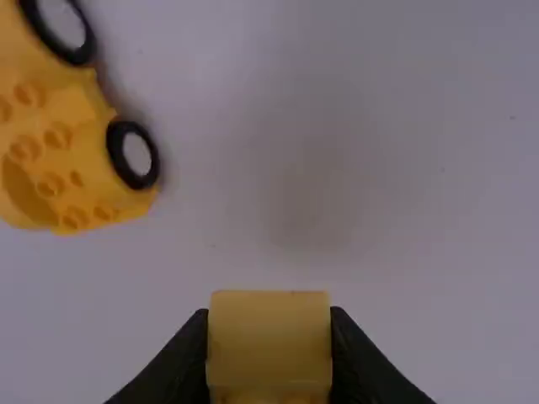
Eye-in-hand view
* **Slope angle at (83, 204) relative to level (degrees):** 7
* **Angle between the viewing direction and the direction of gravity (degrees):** 31
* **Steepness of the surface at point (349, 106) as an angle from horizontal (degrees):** 0
